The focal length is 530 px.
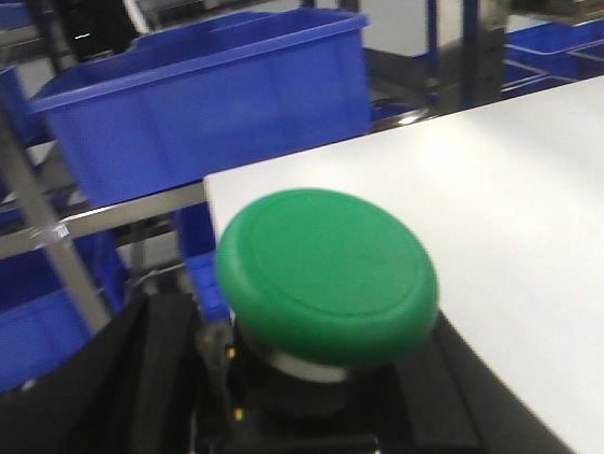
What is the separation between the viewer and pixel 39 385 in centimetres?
7.9

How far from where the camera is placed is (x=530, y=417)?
0.262ft

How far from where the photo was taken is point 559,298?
452 mm

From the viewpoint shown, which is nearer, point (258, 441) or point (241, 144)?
point (258, 441)

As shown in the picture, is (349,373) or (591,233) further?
(591,233)

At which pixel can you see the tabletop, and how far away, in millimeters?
(552, 203), 546 millimeters

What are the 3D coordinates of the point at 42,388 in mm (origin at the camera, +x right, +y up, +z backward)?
(-37, -23, -78)

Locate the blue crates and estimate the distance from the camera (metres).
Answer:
[220, 96], 0.709 metres

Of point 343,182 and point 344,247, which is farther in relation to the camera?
point 343,182

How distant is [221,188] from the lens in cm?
65.8

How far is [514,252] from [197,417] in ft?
1.480

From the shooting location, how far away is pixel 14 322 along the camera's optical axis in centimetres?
98.1

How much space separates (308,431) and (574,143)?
621mm

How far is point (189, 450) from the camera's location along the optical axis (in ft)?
0.331

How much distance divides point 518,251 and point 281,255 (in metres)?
0.459

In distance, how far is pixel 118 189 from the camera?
735 mm

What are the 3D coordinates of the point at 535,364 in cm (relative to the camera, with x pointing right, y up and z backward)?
(17.2, -10.0, -40.9)

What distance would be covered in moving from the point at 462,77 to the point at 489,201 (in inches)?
14.43

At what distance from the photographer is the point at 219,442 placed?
0.328ft
